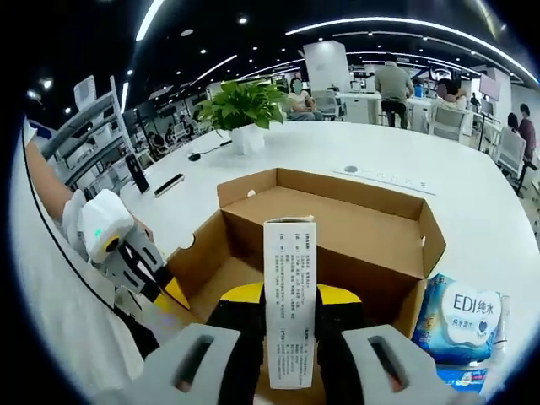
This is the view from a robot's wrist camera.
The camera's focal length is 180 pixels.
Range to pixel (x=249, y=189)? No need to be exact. 26 centimetres
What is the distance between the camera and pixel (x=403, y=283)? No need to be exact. 13 centimetres
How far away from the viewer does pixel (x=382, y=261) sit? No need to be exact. 14 centimetres
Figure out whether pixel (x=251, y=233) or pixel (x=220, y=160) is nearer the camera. pixel (x=251, y=233)
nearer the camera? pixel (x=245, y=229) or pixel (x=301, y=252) pixel (x=301, y=252)
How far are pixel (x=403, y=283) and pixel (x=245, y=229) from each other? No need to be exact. 19 centimetres
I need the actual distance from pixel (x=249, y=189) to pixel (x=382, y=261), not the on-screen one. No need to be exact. 20 centimetres
